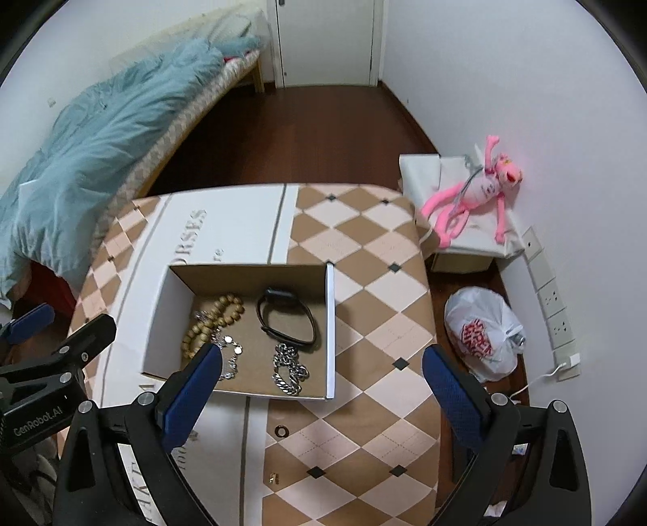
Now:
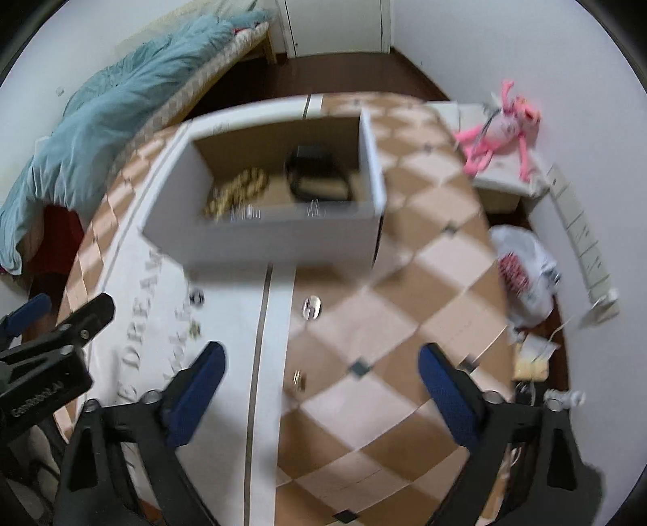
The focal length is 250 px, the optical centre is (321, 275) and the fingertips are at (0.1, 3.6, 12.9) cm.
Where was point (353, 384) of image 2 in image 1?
[313, 481]
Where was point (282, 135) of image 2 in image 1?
[253, 274]
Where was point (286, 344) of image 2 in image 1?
[263, 455]
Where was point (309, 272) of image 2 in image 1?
[280, 402]
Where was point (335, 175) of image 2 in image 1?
[302, 312]
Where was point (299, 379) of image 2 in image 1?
[274, 478]
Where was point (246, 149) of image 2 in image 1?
[221, 277]
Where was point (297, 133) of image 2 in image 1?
[268, 276]
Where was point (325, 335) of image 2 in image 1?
[291, 450]
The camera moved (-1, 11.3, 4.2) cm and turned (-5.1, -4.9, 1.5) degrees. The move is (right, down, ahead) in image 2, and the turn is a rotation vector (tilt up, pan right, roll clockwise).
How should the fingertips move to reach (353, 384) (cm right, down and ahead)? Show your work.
Match in image 1: (313, 481)
Lens distortion: too large to triangulate
Depth ~ 16.0 cm
Right of the camera ~ 2.2 cm
Down from the camera ~ 7.5 cm
Offset = (right, down, depth) - fingertips = (2.2, 7.5, 16.0) - (0.1, 3.6, 12.9) = (2.1, 3.9, 3.1) cm
Between the fingers? no
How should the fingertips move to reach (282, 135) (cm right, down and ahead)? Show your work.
Match in image 1: (253, 274)
Lens distortion: too large to triangulate
Depth ~ 20.7 cm
Right of the camera ~ -3.7 cm
Down from the camera ~ -13.2 cm
Offset = (right, down, depth) - fingertips = (-3.7, -13.2, 20.7) - (0.1, 3.6, 12.9) = (-3.8, -16.8, 7.8) cm
Between the fingers? no
